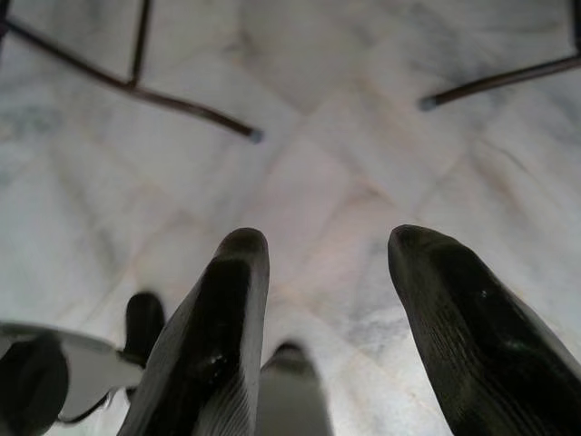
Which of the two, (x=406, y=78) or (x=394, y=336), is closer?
(x=394, y=336)

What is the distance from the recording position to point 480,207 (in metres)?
0.69

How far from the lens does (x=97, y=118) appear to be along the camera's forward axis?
31.21 inches

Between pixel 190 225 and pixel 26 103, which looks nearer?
pixel 190 225

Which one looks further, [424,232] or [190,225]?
[190,225]

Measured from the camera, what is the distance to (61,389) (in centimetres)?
34.9

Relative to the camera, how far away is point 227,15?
33.39 inches

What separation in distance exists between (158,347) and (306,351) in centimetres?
62.2

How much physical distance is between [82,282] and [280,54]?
63.2 cm

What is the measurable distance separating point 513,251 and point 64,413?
71.2 centimetres

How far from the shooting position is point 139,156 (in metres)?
0.75

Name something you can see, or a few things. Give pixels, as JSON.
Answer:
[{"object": "pale marble floor", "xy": [318, 163]}]

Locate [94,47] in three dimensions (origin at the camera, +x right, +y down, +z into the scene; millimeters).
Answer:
(-448, -386, 836)

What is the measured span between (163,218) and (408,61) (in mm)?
637

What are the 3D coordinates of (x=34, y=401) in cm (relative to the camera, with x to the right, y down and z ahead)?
(-22.1, 15.9, 31.6)

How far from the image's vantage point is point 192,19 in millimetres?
845

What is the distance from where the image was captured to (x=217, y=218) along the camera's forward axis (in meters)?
0.70

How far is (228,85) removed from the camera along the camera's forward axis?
0.80 m
